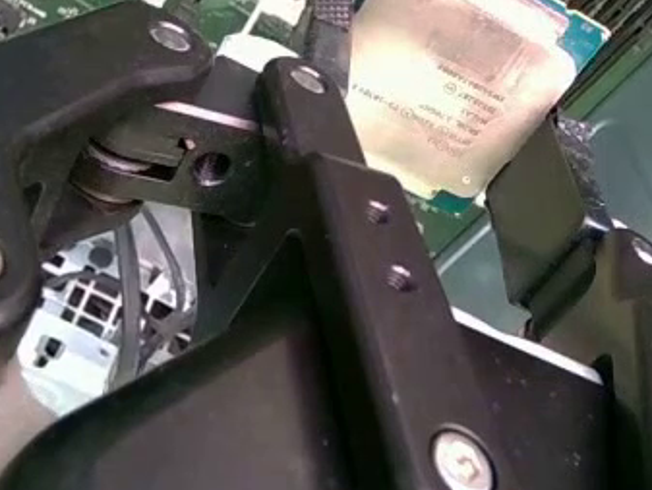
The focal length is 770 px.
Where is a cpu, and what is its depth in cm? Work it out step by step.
Location: (461, 84)
Opposite edges: (355, 19), (535, 125)
Size in the image = √((535 - 355)² + (125 - 19)²) = 209 px
True size ≈ 4.1 cm
Depth = focal length × true size / size in the image = 770 × 4.1 / 209 = 15.1 cm
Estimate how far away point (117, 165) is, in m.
0.103
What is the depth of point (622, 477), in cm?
7.8
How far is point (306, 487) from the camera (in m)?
0.062
